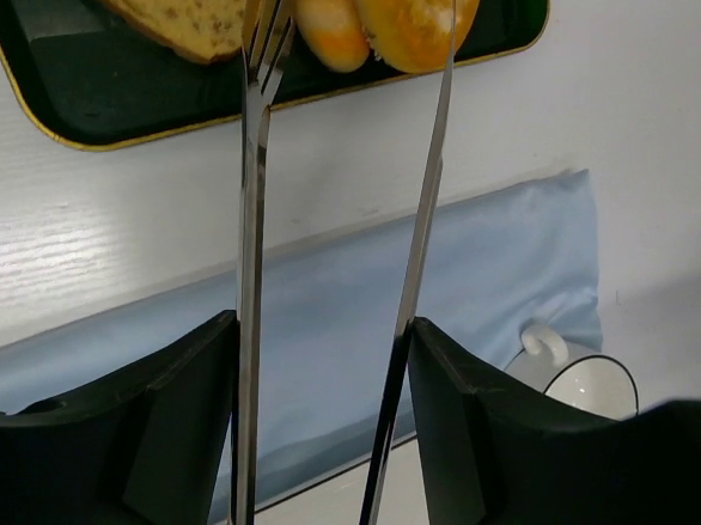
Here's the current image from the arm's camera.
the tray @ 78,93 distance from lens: 23.0 cm
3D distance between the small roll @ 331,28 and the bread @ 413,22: 4.4 cm
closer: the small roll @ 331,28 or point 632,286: The small roll @ 331,28
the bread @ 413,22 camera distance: 23.3 cm
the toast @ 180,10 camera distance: 22.2 cm
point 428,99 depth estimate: 30.9 cm
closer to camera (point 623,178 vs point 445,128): Point 445,128
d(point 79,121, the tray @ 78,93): 1.3 cm
